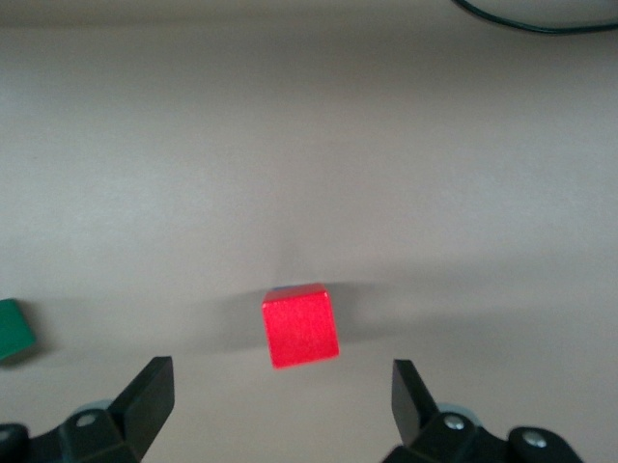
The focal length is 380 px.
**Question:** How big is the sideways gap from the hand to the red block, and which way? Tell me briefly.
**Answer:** About 0.3 cm right, I think.

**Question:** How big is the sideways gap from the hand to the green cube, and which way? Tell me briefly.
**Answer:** About 25.9 cm left, I think.

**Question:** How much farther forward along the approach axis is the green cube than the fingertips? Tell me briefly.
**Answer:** 17.4 cm ahead.

